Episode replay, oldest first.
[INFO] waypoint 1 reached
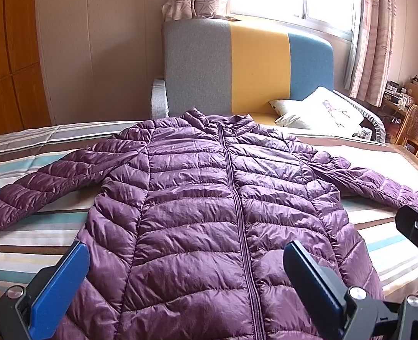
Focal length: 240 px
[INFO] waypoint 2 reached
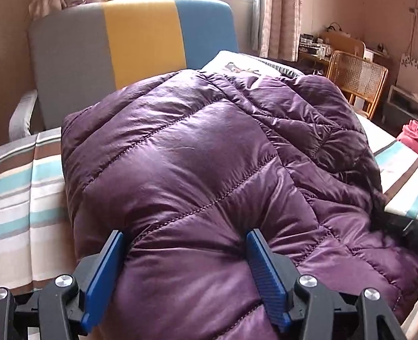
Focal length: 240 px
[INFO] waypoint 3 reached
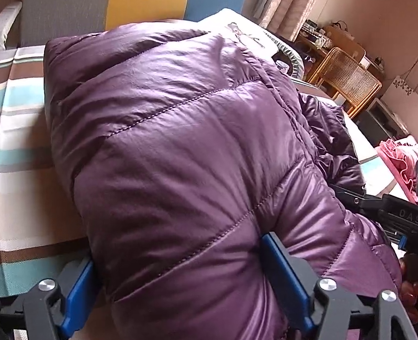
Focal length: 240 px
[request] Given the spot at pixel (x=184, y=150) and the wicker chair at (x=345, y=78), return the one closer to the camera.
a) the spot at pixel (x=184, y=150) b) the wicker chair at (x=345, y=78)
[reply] a
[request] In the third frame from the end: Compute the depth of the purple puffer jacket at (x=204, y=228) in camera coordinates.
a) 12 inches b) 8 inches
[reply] a
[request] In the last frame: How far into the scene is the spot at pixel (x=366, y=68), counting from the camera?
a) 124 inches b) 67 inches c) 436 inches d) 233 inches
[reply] b
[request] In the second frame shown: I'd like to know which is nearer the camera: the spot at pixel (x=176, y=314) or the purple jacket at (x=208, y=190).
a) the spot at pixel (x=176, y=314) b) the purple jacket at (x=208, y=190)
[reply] a
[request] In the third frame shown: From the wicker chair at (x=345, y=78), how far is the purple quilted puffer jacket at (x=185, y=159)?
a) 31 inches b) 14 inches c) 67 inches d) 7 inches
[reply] c
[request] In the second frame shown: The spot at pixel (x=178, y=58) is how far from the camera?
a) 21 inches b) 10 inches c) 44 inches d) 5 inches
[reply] c
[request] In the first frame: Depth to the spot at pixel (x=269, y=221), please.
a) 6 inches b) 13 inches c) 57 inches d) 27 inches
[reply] b
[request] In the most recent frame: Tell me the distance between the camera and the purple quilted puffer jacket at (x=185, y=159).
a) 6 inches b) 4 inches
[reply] b
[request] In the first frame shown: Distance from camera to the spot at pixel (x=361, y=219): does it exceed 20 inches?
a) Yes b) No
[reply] b
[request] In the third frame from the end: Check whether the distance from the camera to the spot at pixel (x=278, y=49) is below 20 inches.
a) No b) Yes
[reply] a
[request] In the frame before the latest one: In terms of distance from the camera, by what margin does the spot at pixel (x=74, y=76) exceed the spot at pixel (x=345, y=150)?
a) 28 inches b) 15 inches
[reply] a
